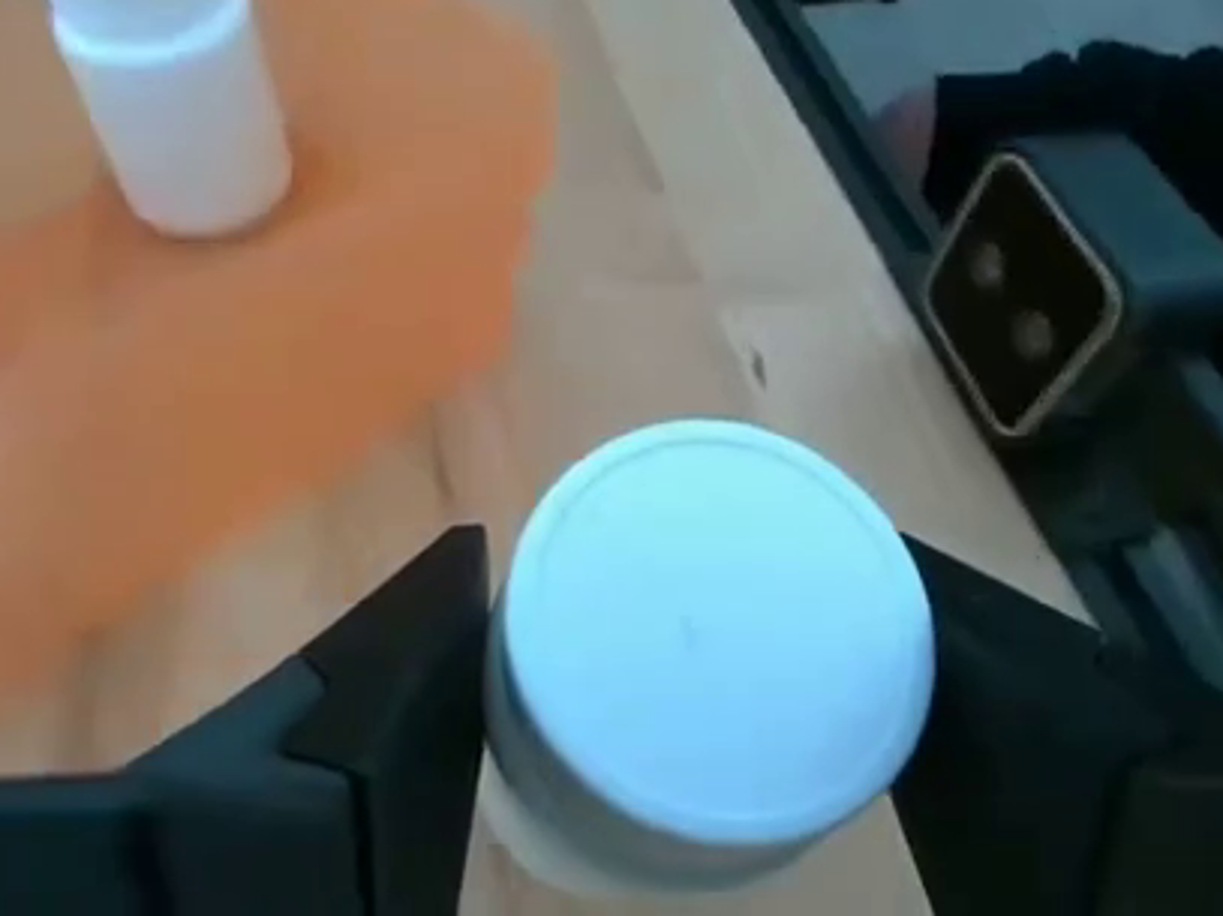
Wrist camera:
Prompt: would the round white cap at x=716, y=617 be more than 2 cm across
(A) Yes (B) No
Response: A

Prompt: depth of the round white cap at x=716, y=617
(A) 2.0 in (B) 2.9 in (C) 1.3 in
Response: B

